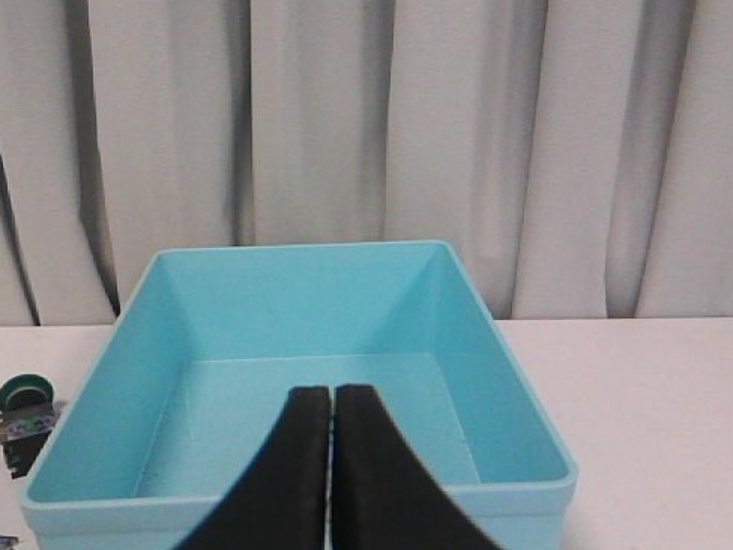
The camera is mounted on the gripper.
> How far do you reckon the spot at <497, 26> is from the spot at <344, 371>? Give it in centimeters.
30
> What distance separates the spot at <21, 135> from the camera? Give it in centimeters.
59
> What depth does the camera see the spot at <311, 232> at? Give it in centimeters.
64
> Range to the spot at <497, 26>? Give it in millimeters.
585
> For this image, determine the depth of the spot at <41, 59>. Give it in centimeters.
57
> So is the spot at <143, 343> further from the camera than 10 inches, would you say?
yes
